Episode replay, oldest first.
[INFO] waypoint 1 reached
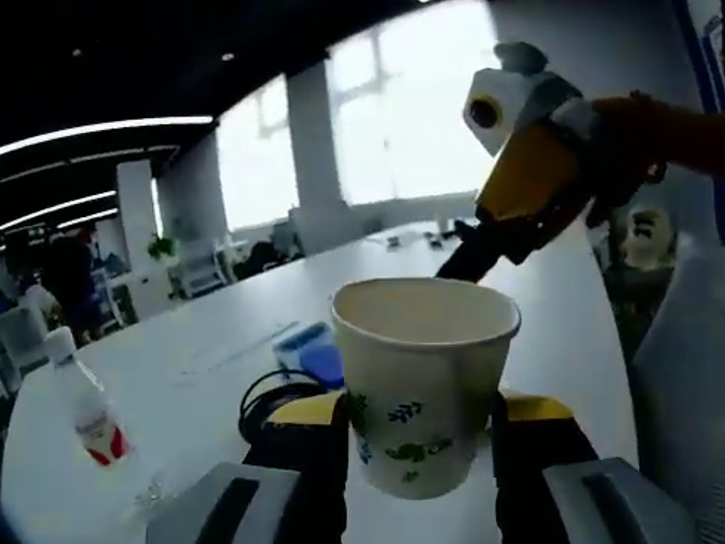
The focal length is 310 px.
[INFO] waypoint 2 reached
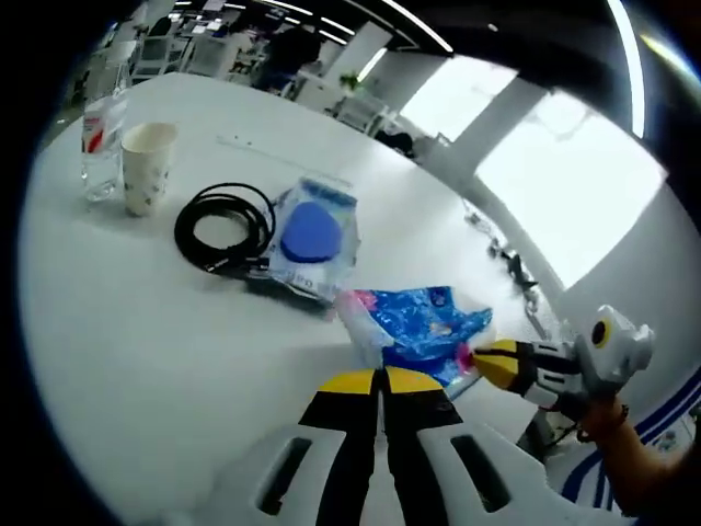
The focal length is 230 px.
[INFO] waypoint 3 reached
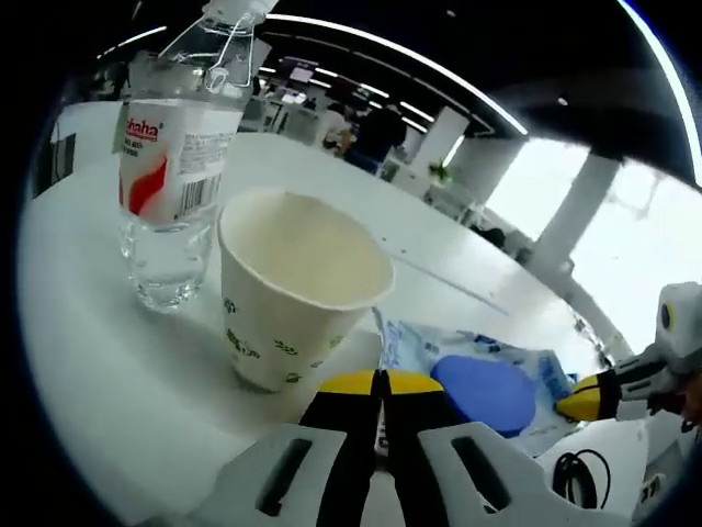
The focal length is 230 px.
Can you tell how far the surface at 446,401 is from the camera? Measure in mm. 75
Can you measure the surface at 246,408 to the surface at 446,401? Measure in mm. 92
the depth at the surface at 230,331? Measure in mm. 76
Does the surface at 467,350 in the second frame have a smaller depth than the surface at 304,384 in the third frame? No
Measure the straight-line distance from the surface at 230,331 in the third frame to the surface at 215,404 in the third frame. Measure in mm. 45
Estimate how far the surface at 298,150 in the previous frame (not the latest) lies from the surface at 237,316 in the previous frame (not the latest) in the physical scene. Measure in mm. 400
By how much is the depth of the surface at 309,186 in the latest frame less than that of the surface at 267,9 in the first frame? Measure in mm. 1655
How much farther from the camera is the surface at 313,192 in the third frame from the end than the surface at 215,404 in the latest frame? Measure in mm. 3157
